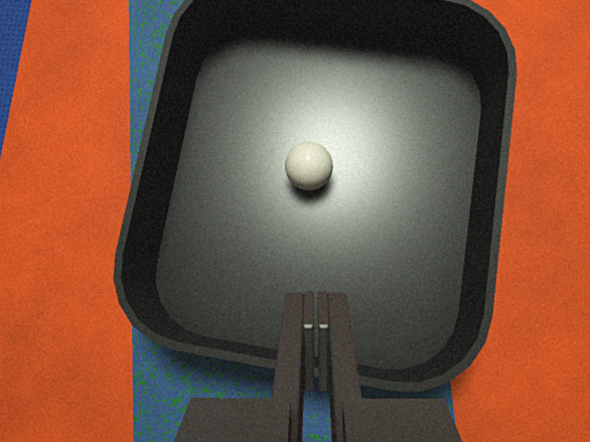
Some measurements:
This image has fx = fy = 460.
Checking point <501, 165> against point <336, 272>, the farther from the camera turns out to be point <336, 272>.
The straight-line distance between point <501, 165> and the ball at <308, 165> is 14.0 cm.
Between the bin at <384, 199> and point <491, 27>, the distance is 15.2 cm.
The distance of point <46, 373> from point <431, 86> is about 41.4 cm.
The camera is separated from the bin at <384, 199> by 39.0 cm.
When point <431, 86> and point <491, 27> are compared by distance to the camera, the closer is point <491, 27>.
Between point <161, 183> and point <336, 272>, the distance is 16.3 cm.
